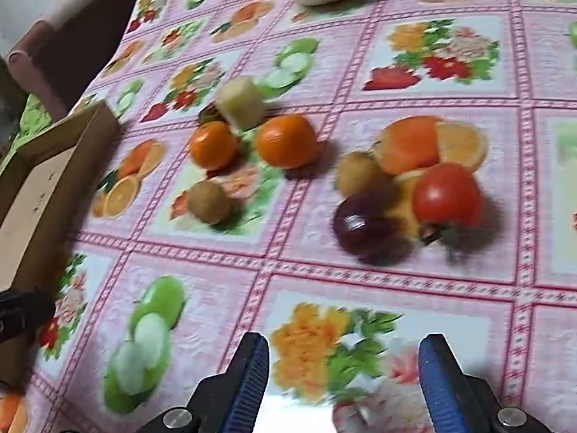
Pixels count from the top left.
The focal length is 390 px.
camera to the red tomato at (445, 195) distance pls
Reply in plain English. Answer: Depth: 16 centimeters.
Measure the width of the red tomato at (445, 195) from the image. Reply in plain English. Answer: Just about 3 centimeters.
